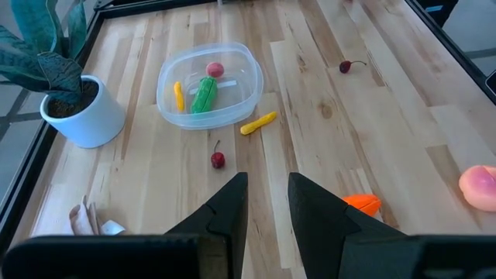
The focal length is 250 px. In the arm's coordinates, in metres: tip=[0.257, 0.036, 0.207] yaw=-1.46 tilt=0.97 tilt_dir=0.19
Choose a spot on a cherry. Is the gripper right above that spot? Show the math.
Cherry: pixel (218, 160)
Where the gripper would land: (282, 269)
Offset right in the image ≈ -0.083 m
Offset up in the image ≈ 0.143 m
Image right, in the arm's axes = (cos(yaw), sin(yaw)) = (cos(-1.46), sin(-1.46)) = (0.111, -0.994)
Image up, in the arm's axes = (-sin(yaw), cos(yaw)) = (0.994, 0.111)
Move = offset right × image right + offset up × image up = -0.083 × (0.111, -0.994) + 0.143 × (0.994, 0.111) = (0.133, 0.098) m
Target = tip + move = (0.257, 0.036) + (0.133, 0.098) = (0.390, 0.134) m
Distance to move = √(0.133² + 0.098²) = 0.165 m
Lined up (within 0.02 m)? 0.165 ≥ 0.02, so no
